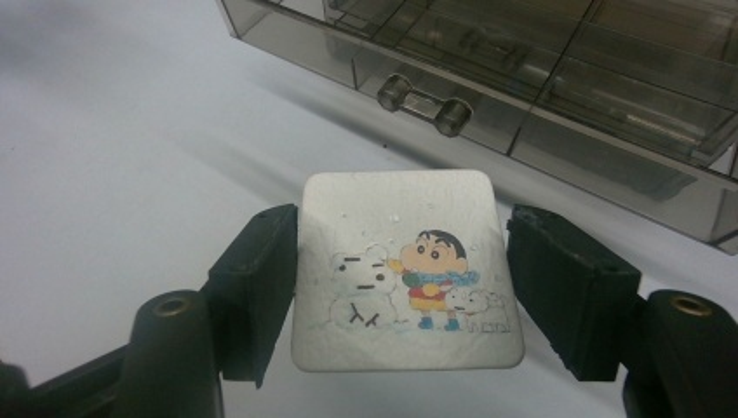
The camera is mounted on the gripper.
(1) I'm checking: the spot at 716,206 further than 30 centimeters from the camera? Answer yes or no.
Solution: no
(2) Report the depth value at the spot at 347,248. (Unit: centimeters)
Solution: About 9 centimeters from the camera.
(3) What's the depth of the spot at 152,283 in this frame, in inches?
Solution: Maybe 8 inches.
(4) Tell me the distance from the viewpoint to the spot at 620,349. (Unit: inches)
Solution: About 3 inches.
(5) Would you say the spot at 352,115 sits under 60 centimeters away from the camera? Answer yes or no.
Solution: yes
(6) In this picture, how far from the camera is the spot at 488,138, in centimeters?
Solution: 15 centimeters.
